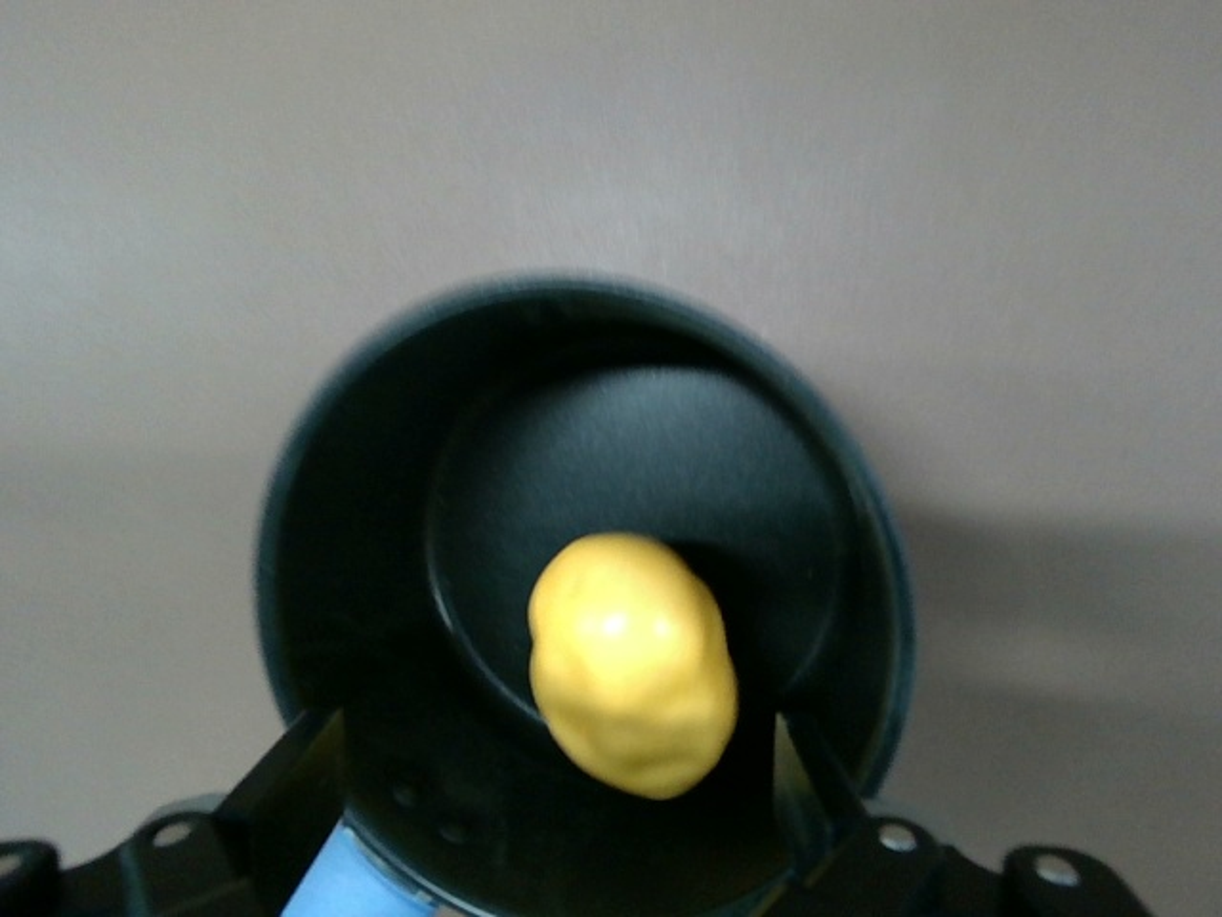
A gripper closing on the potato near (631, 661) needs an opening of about 6.1 centimeters.
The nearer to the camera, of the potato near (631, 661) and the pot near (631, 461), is the potato.
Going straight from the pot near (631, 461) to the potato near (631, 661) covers 7.1 centimeters.
